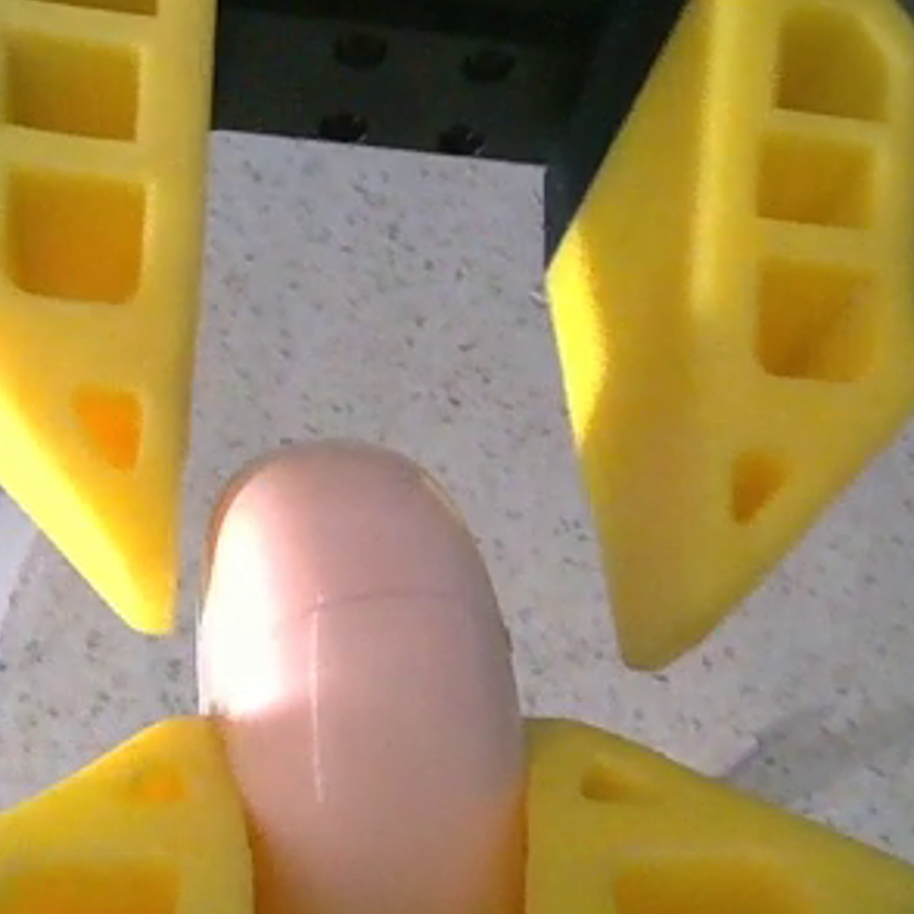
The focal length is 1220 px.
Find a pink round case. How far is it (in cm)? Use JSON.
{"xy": [340, 669], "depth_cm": 7.6}
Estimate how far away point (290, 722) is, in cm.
7.6
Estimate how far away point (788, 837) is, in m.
0.071
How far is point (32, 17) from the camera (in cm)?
9.6
